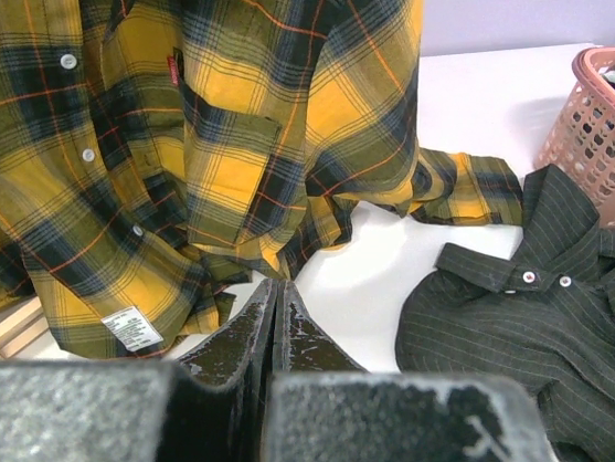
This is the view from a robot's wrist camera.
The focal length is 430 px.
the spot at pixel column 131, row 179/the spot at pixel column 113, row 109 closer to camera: The spot at pixel column 113, row 109.
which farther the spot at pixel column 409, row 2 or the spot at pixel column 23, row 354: The spot at pixel column 23, row 354.
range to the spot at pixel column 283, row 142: 32.5 cm.
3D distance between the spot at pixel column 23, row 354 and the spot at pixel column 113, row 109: 27.2 cm.
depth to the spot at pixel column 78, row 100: 37.5 cm.
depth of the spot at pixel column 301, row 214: 36.9 cm.
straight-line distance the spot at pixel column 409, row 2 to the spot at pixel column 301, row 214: 17.6 cm.
